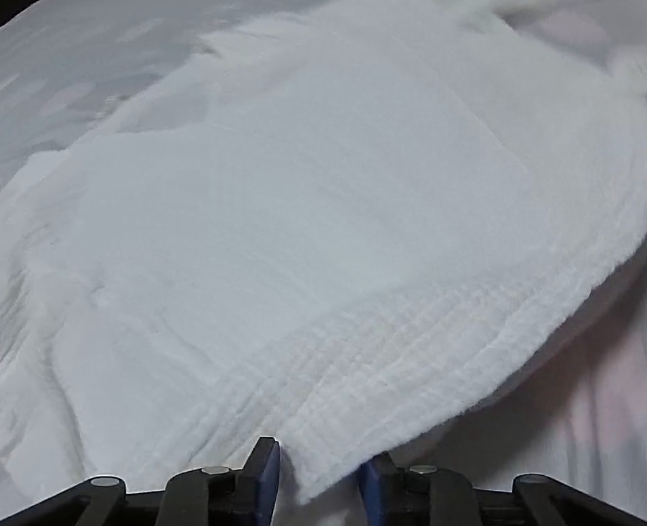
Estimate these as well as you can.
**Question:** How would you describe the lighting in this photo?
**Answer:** Dim and soft, with gentle shadows

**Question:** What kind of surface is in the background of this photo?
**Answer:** It is a pale grey fabric surface with faint pinkish patches, possibly bedding.

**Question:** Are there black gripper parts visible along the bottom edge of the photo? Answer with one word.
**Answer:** Yes

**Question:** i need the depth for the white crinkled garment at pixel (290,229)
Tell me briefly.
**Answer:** Approximately 10.8 inches.

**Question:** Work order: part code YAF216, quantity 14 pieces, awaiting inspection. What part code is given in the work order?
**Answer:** YAF216

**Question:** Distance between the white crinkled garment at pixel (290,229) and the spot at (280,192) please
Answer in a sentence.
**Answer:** The distance is about 1.3 inches.

